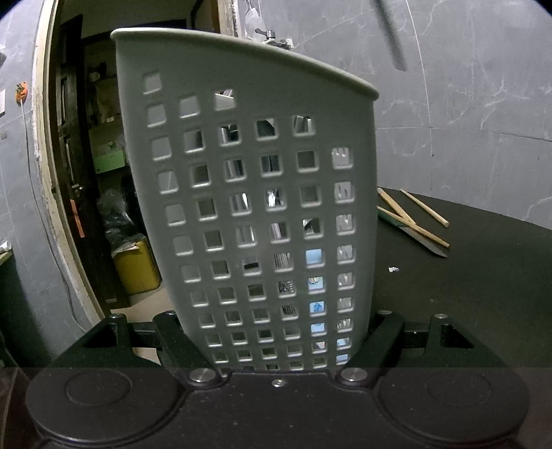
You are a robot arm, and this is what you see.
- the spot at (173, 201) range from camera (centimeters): 7.5
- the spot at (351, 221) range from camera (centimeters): 8.2
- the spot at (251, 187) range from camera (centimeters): 7.5
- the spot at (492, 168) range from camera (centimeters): 32.5
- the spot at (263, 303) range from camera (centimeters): 8.9
